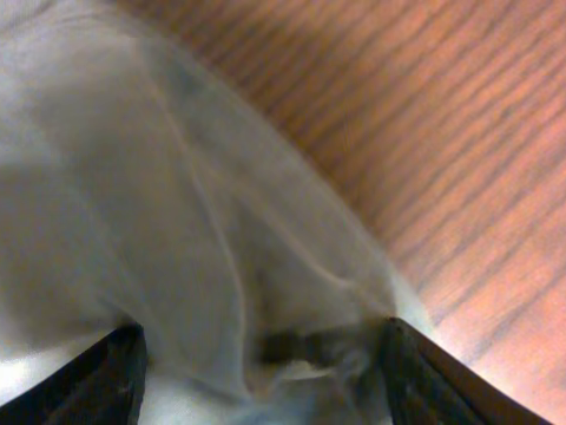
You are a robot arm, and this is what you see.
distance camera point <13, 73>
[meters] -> 0.086
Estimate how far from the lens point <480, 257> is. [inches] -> 3.9
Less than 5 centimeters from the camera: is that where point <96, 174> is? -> No.
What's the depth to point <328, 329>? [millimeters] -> 95
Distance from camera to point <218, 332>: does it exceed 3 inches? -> Yes.
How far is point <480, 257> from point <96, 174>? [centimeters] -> 9.7
